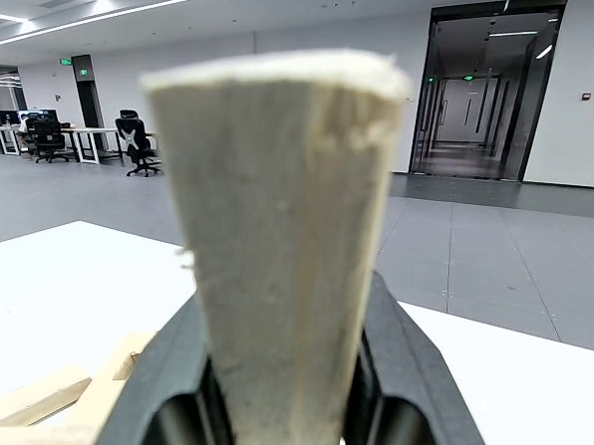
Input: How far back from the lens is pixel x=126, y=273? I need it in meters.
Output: 0.497 m
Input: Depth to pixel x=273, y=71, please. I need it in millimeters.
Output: 37 mm
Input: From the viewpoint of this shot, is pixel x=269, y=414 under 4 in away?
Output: yes
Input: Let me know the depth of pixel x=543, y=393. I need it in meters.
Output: 0.283 m
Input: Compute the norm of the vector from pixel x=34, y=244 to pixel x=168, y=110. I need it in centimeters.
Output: 76.2 cm
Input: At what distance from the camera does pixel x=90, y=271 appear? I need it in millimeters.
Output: 502 mm
